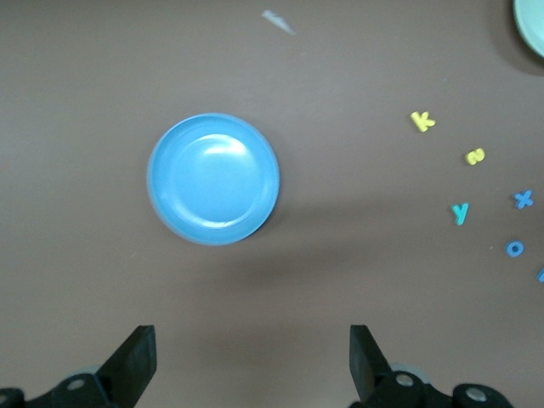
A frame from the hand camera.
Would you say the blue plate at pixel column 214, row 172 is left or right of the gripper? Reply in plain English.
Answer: Hmm, left.
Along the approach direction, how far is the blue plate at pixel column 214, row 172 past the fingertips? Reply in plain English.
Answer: Estimated 359 mm.
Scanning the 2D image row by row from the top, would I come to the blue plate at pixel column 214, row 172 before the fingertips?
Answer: Yes.
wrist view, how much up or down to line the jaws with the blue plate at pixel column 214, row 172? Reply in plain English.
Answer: A correction of 87 mm up.
